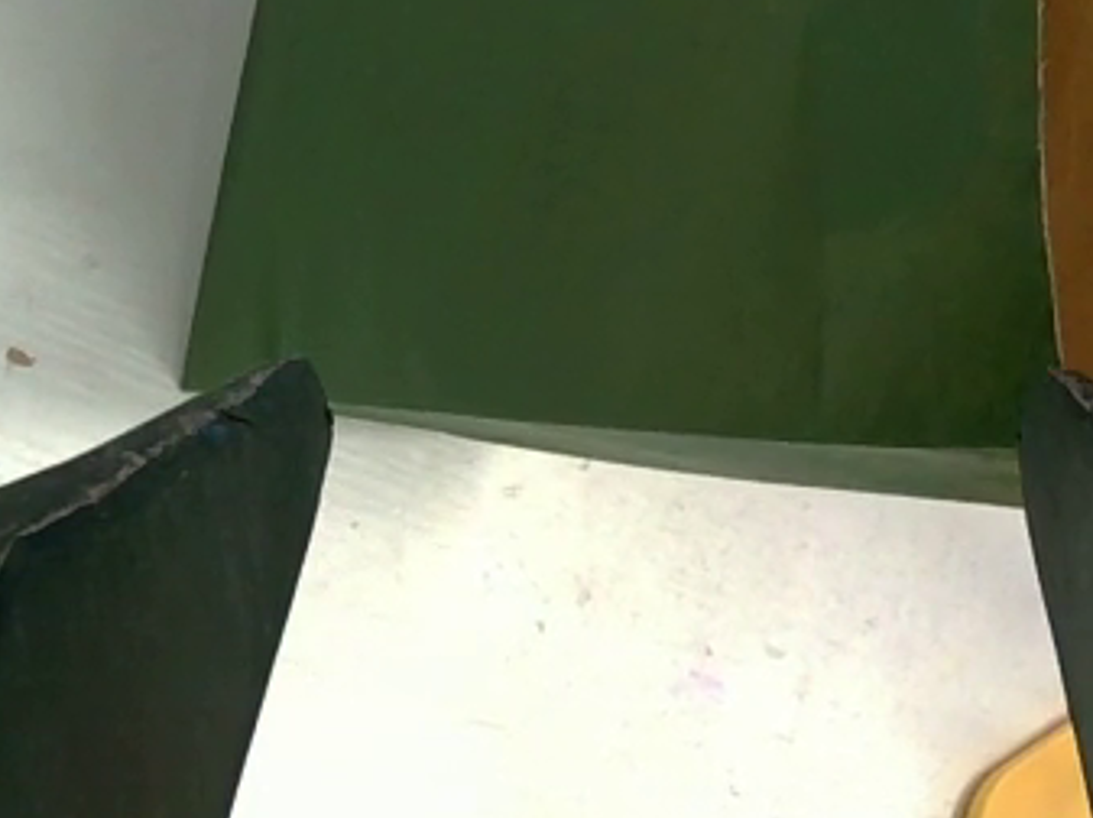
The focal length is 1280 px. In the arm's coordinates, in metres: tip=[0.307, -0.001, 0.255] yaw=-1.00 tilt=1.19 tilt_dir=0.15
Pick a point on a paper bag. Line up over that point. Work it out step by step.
Paper bag: pixel (640, 124)
Where the gripper would land: (4, 402)
Offset right in the image ≈ 0.040 m
Offset up in the image ≈ 0.047 m
Image right, in the arm's axes = (cos(yaw), sin(yaw)) = (cos(-1.00), sin(-1.00)) = (0.540, -0.841)
Image up, in the arm's axes = (-sin(yaw), cos(yaw)) = (0.841, 0.540)
Move = offset right × image right + offset up × image up = 0.040 × (0.540, -0.841) + 0.047 × (0.841, 0.540) = (0.061, -0.008) m
Goal = tip + move = (0.307, -0.001) + (0.061, -0.008) = (0.368, -0.009) m
Length of the move = √(0.061² + (-0.008)²) = 0.062 m
Already lined up (within 0.02 m)? 0.062 ≥ 0.02, so no
